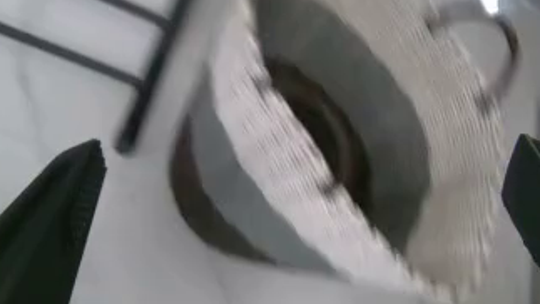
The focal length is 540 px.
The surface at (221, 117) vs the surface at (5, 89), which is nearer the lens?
the surface at (221, 117)
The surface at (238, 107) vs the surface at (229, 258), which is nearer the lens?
the surface at (238, 107)
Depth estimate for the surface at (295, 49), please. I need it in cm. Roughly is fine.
93cm
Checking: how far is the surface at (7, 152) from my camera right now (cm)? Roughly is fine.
90cm
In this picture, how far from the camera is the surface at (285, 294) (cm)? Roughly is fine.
101cm
